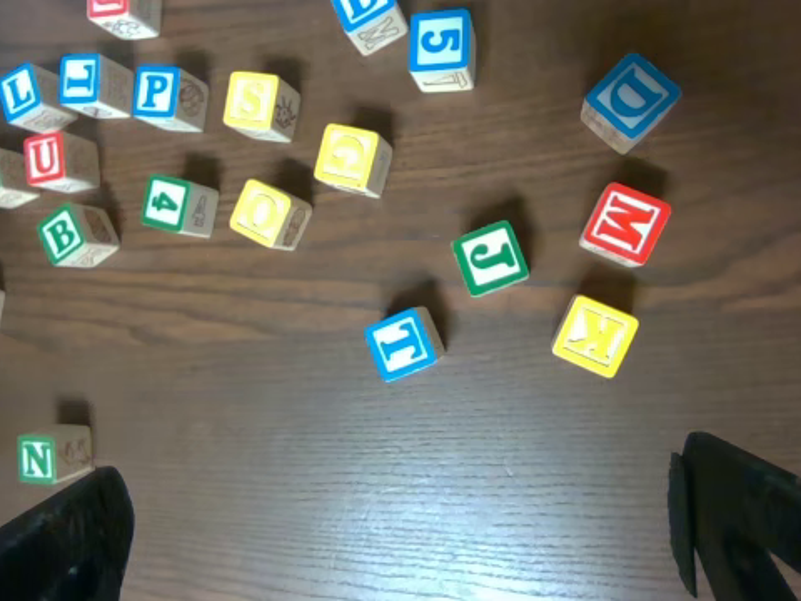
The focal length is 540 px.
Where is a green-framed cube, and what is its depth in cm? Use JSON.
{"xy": [488, 252], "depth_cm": 26.4}
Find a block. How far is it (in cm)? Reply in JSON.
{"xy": [633, 97], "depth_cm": 24.6}
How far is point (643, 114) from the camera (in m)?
0.24
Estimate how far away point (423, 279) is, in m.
0.30
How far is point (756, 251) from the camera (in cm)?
25.9
